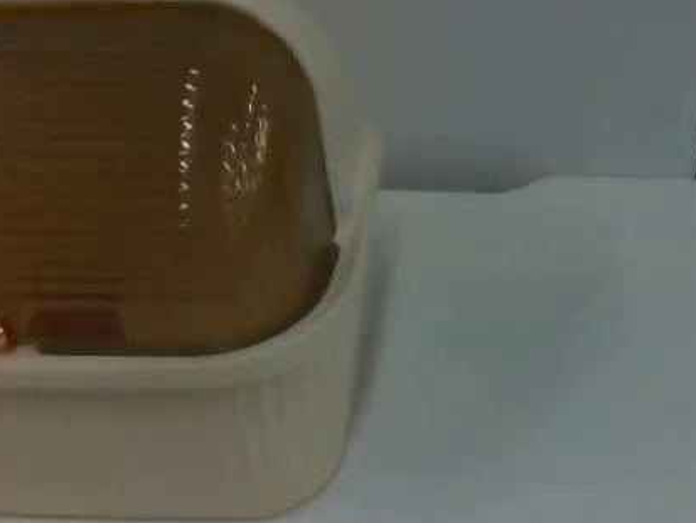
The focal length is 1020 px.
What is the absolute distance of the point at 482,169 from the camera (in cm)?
84.9

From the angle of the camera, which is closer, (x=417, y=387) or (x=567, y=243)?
(x=417, y=387)

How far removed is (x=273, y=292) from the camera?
0.486 meters

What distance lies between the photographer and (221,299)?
0.472m

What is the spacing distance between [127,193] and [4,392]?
0.387ft

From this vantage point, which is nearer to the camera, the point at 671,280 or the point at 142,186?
the point at 142,186

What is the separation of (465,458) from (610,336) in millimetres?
146

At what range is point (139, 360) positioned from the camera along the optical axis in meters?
0.476

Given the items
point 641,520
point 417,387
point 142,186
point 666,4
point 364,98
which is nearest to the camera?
point 142,186

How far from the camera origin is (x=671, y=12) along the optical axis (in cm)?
73.5

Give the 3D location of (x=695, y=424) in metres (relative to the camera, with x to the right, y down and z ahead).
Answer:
(0.206, 0.097, 0.596)

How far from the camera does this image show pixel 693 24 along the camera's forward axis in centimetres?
73.8

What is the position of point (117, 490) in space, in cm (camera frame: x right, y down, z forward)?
(-12.3, 12.3, 55.7)

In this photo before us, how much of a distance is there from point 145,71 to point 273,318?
126 mm

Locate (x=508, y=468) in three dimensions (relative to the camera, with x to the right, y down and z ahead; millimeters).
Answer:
(92, 119, 581)

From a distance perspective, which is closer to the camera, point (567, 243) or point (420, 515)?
point (420, 515)

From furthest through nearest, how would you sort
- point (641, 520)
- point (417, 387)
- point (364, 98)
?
point (364, 98), point (417, 387), point (641, 520)

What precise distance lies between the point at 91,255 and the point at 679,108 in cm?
49.5

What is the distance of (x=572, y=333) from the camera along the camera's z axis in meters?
0.675

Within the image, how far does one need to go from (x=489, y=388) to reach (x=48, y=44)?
322 millimetres

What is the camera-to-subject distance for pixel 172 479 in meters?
0.545

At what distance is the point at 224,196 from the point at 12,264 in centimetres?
10.0

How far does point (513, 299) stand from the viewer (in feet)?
2.332
